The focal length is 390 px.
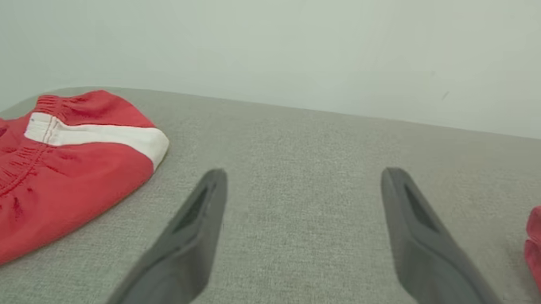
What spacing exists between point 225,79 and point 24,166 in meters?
0.42

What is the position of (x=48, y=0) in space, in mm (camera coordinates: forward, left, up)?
(649, 357, 245)

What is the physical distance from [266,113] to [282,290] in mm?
267

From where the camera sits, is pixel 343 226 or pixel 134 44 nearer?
pixel 343 226

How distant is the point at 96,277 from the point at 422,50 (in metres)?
0.58

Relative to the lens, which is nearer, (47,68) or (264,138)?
(264,138)

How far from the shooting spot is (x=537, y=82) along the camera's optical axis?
0.63 metres

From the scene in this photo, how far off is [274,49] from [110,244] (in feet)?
1.54

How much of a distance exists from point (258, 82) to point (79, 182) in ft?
1.43

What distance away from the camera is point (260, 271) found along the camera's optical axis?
0.797 ft

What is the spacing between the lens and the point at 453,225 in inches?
11.39

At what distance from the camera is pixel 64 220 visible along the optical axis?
0.26 meters

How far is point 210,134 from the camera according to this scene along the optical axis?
397mm

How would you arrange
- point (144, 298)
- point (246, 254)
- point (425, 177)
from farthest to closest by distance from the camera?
point (425, 177) > point (246, 254) > point (144, 298)

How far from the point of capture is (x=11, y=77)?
71.5cm

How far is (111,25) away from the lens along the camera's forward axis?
65.7 centimetres

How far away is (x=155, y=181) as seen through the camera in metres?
0.32

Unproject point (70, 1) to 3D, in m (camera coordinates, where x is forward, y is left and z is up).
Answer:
(0.647, 0.321, 0.243)

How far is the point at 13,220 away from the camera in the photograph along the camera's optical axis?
257 millimetres

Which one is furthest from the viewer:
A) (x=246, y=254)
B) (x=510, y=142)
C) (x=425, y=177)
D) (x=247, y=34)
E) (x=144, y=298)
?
(x=247, y=34)

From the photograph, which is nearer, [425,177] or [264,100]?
[425,177]

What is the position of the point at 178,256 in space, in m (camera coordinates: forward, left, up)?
(0.079, 0.019, -0.022)

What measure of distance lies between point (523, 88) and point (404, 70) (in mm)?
213
